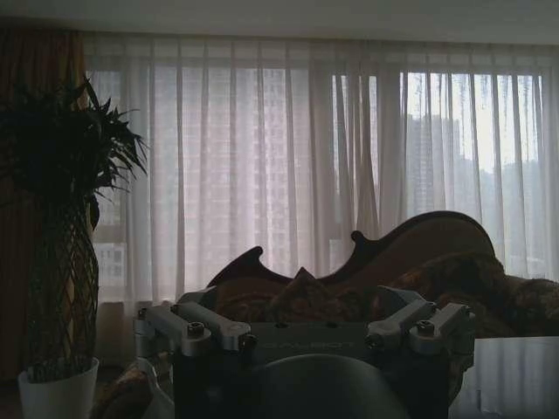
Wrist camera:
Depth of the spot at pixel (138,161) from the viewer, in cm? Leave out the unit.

193.9

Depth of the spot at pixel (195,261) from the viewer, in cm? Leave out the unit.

240.8

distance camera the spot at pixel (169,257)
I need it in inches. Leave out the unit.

94.4

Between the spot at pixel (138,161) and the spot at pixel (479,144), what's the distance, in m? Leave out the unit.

2.425

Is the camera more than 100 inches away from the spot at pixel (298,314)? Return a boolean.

False

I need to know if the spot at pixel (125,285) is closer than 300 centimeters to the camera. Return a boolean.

True

